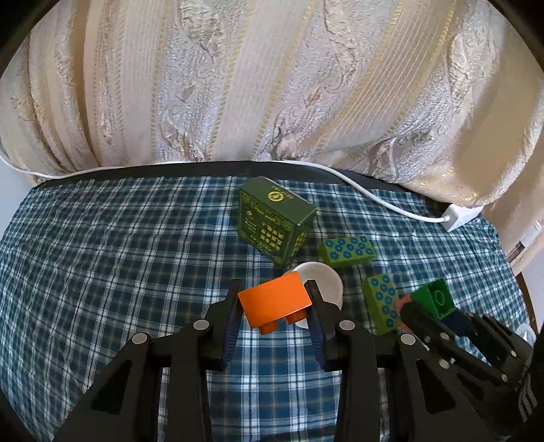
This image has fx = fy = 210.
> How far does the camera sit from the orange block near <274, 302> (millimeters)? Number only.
94
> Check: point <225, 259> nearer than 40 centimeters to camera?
Yes
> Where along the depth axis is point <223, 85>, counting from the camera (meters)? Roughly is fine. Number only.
0.22
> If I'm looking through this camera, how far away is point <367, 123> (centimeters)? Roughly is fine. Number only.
23
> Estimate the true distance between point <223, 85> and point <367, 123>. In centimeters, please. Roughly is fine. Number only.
19
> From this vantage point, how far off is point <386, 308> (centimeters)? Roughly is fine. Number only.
17
